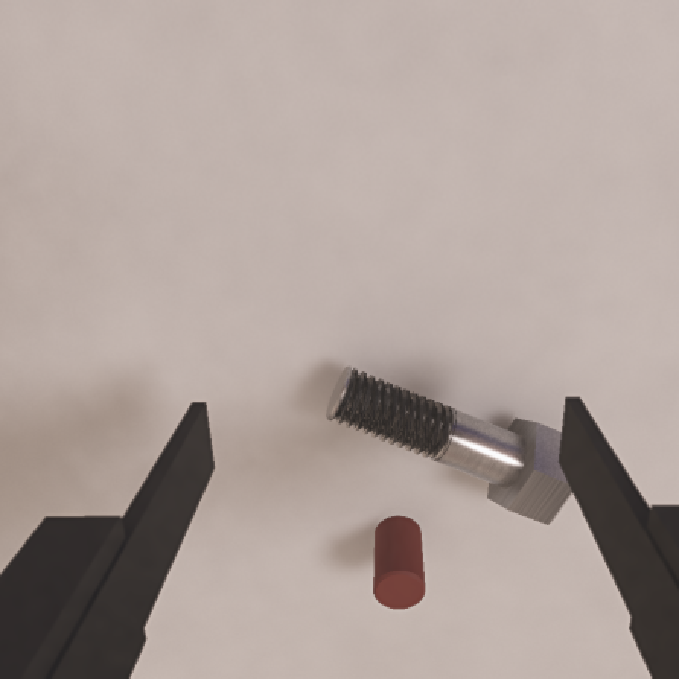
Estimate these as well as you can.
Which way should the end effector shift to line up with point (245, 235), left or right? left
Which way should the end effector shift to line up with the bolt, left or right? right
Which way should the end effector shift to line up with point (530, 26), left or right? right
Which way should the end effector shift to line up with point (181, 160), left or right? left
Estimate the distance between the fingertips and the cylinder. 0.08 m
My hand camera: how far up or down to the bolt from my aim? down: 0.02 m
